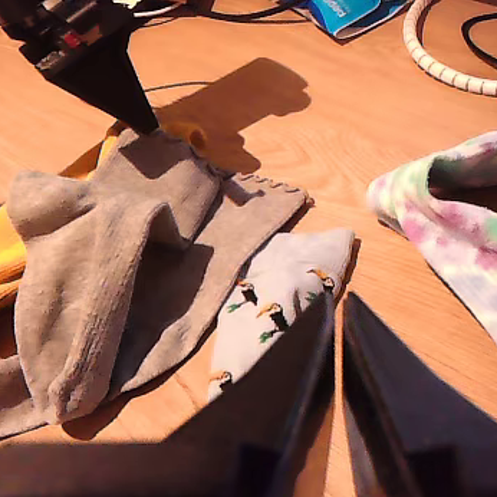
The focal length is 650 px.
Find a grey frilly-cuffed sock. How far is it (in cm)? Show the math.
Position in the image: (140, 247)
Edges: (19, 233), (182, 358)
Apparent span = sqrt((182 - 19)**2 + (358 - 233)**2) = 205 px
Actual span ~ 11.0 cm
Distance from the camera = focal length * actual span / apparent span = 650 * 11.0 / 205 = 34.9 cm
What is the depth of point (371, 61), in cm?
55.1
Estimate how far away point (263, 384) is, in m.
0.092
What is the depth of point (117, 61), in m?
0.382
